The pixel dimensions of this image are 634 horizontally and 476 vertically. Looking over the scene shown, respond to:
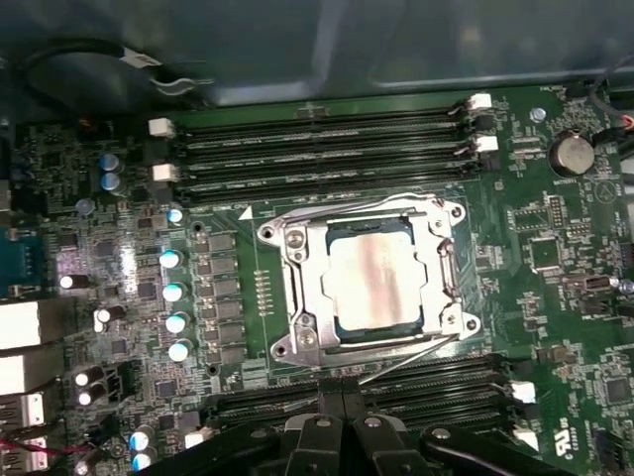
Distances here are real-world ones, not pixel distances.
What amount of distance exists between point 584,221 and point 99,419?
0.256 meters

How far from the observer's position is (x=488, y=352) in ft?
0.635

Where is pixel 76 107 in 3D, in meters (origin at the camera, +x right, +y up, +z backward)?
(-0.105, 0.059, -0.171)

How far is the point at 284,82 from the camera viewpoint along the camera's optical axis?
0.593 feet

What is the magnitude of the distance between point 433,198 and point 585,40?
0.303 ft

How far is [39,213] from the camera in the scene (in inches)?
6.80

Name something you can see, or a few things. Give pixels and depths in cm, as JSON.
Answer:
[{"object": "thin silvery frame-shaped cpu cover", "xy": [302, 288], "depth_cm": 18.3}]

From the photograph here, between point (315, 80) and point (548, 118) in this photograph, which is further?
point (548, 118)

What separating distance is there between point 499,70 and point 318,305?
14.3 cm

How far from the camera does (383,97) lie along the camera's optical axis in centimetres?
19.6

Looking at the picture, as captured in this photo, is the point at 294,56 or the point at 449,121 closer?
the point at 294,56

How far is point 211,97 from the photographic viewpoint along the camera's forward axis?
0.185 meters

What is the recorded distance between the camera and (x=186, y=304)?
0.182 meters

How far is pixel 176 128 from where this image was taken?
174 mm

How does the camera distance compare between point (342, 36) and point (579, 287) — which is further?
point (579, 287)

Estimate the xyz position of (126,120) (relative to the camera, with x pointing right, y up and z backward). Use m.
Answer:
(-0.089, 0.057, -0.185)

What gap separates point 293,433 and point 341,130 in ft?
0.454

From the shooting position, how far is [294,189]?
187mm
